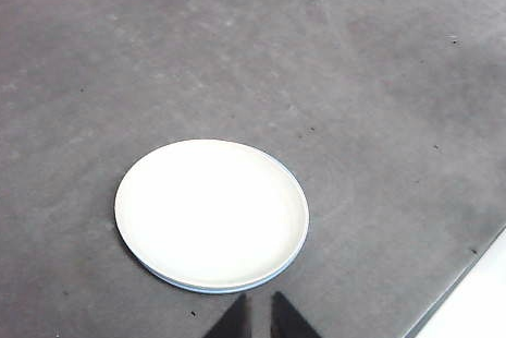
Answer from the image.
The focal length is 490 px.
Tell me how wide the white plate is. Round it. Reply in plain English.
Measured across, the white plate comes to 21 cm.
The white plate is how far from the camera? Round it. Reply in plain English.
The white plate appears at a camera distance of 55 cm.
